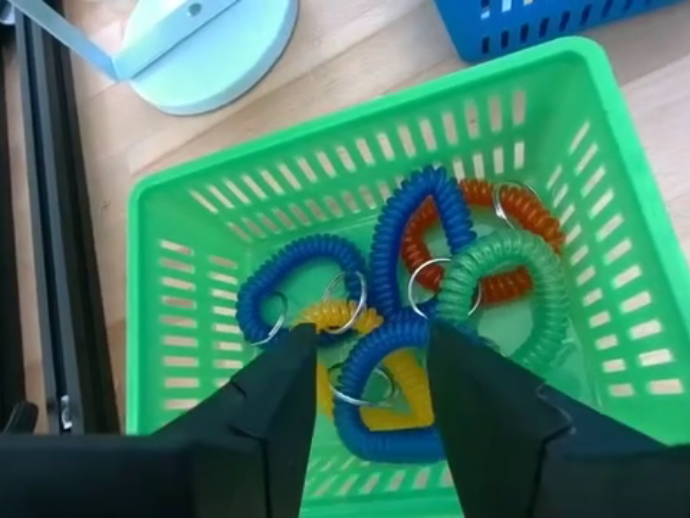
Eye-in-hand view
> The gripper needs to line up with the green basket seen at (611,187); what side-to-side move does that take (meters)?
right by 0.063 m
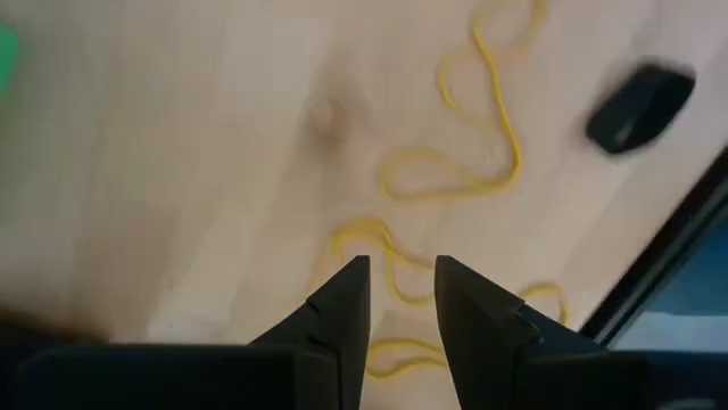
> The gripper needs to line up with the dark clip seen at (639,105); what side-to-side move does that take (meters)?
right by 0.128 m
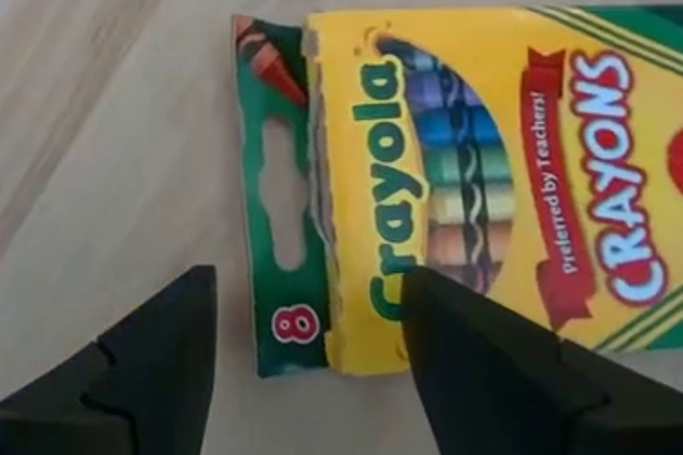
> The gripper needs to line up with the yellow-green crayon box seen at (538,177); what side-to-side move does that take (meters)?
right by 0.045 m
